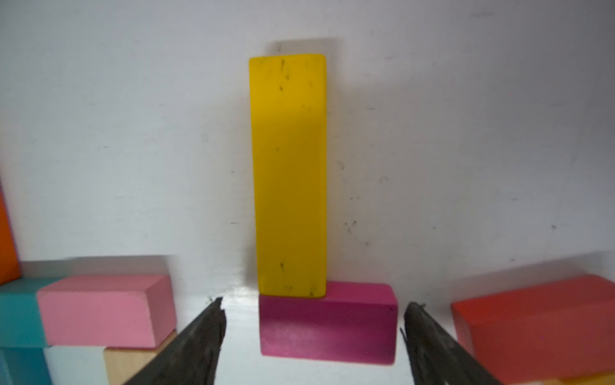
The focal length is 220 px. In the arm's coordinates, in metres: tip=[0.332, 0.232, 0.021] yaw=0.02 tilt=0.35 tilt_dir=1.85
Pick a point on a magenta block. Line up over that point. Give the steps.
Magenta block: at (327, 328)
Spot straight below the gripper: (318, 314)
Error right in the image ≈ 0.004 m
Error up in the image ≈ -0.006 m
Image right, in the arm's axes = (cos(yaw), sin(yaw)) = (cos(0.02), sin(0.02)) = (1.000, 0.020)
Image up, in the arm's axes = (-sin(yaw), cos(yaw)) = (-0.020, 1.000)
Move = error right * image right + error up * image up = 0.004 * (1.000, 0.020) + (-0.006) * (-0.020, 1.000) = (0.004, -0.006) m
Goal = tip + move = (0.332, 0.232) + (0.004, -0.006) = (0.336, 0.226) m
Length of the move = sqrt(0.004^2 + (-0.006)^2) = 0.007 m
Lined up before the move (within 0.02 m)? 0.007 < 0.02, so yes
